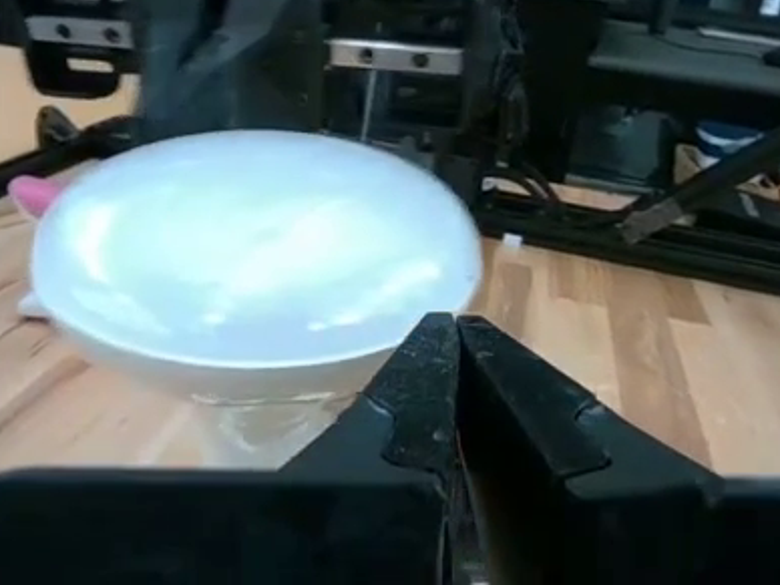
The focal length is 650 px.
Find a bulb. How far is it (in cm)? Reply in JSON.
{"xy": [250, 264], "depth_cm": 12.4}
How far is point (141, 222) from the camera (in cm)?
13.1
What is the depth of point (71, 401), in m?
0.315
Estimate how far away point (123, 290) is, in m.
0.119
